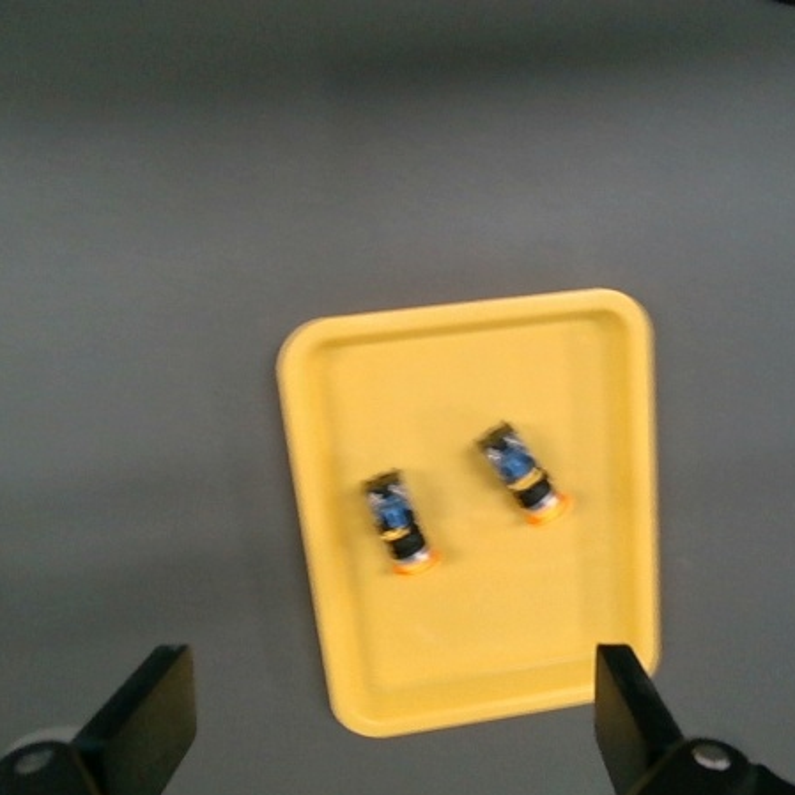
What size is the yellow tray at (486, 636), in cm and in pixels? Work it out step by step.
Real size: about 26.7 cm
Edges: (303, 533), (653, 490)
Size in the image = sqrt((653 - 303)^2 + (533 - 490)^2) = 353 px
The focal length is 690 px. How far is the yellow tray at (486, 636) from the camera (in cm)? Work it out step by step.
Depth = focal length * real size / size in the image = 690 * 26.7 / 353 = 52.2 cm
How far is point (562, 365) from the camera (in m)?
0.53
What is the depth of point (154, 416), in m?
0.50
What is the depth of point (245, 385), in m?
0.50
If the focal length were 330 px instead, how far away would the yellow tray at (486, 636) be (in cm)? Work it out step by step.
Depth = focal length * real size / size in the image = 330 * 26.7 / 353 = 25.0 cm
